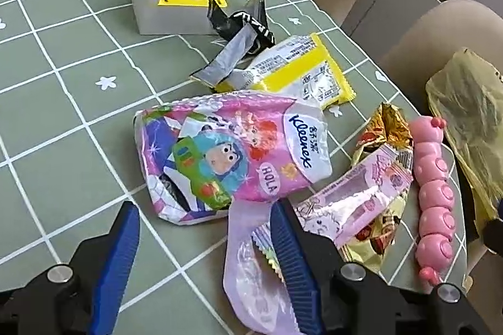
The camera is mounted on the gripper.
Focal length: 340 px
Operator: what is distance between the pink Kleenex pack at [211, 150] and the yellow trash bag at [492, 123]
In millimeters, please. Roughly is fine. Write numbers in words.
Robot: three hundred four millimetres
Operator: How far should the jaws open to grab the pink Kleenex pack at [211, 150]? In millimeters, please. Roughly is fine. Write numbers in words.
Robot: sixty millimetres
